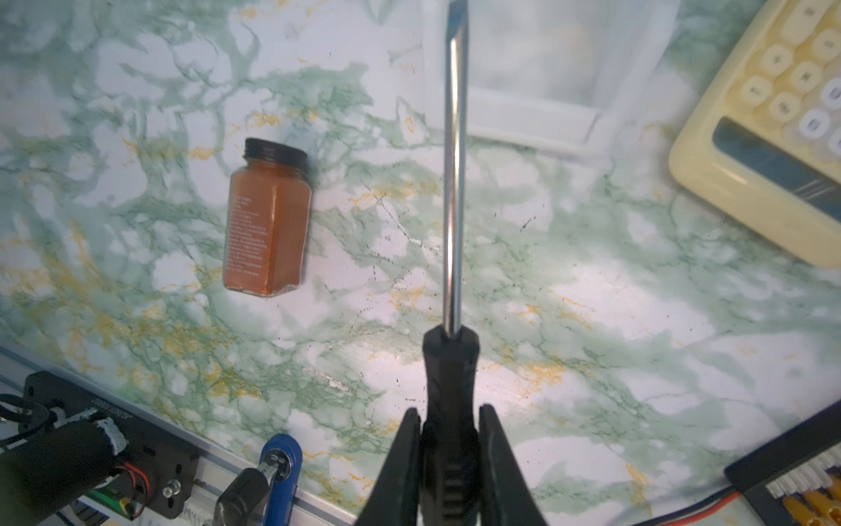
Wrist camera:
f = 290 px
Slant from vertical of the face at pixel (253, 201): 88°
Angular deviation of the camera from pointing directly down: 13°
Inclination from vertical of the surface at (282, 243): 11°
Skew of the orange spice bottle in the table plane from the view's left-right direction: 80°
